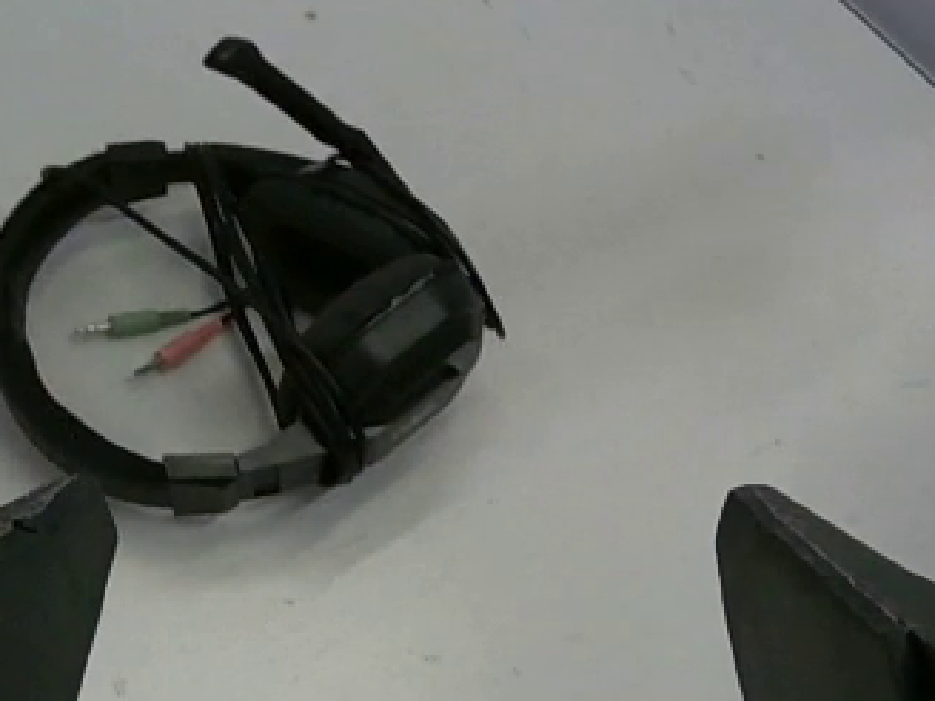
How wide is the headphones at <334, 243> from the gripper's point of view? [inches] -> 7.0in
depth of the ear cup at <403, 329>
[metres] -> 0.409m
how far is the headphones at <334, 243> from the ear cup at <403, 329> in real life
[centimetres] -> 5.5cm
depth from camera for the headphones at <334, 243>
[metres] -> 0.440m
